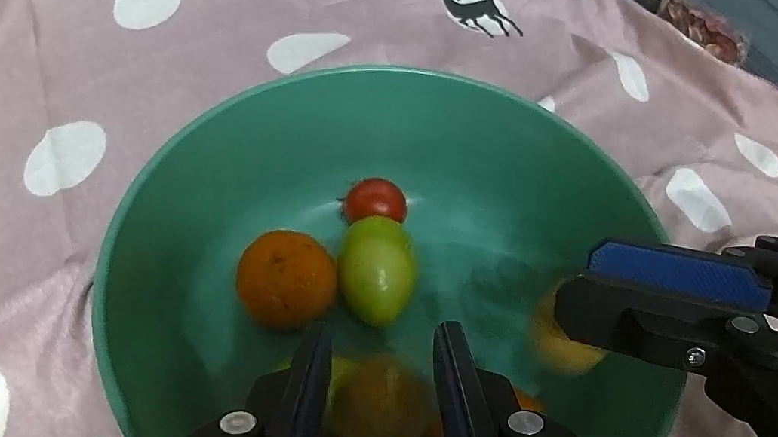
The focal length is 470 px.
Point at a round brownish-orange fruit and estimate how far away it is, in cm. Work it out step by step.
Pixel: (287, 273)
Edge pixels: (235, 279), (336, 279)
Apparent size = 336 - 235 = 101 px
Real size ~ 4.2 cm
Depth = focal length * real size / apparent size = 470 * 4.2 / 101 = 19.5 cm
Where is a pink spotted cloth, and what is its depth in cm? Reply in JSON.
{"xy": [81, 11], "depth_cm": 34.5}
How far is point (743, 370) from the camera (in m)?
0.07
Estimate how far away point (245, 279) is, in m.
0.18
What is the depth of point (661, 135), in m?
0.37
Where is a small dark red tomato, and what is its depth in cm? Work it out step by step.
Pixel: (371, 198)
Edge pixels: (342, 201), (405, 200)
Apparent size = sqrt((405 - 342)**2 + (201 - 200)**2) = 63 px
Real size ~ 3.1 cm
Depth = focal length * real size / apparent size = 470 * 3.1 / 63 = 23.1 cm
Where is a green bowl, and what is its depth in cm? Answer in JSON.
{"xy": [509, 194], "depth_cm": 23.2}
